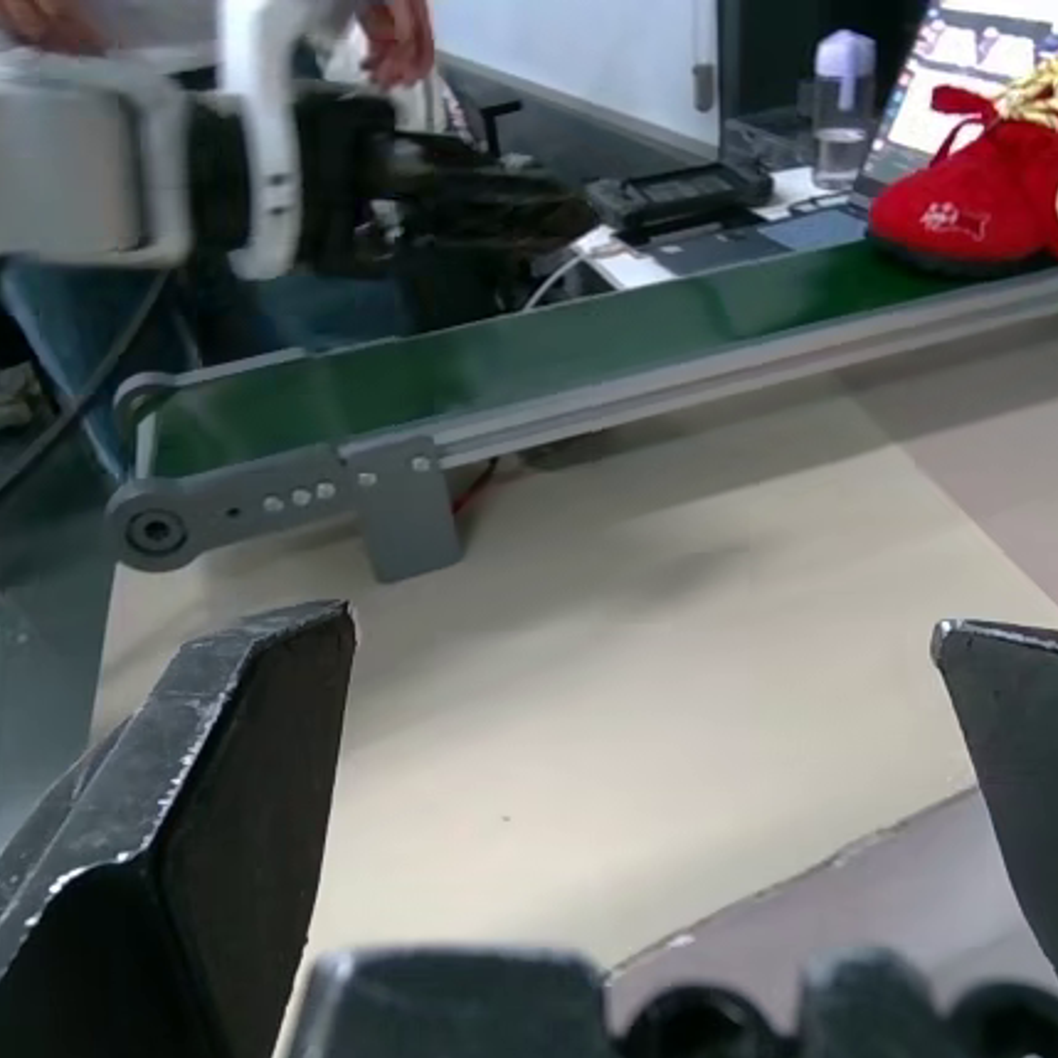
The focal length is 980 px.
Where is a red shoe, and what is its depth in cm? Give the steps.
Position in the image: (1049, 183)
Opposite edges: (1012, 87), (1012, 272)
Size in the image = 272 − 87 = 185 px
Real size ≈ 9.4 cm
Distance = focal length × real size / size in the image = 980 × 9.4 / 185 = 49.8 cm
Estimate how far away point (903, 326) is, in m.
0.468
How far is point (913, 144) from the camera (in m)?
0.813
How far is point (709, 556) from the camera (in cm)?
40.1
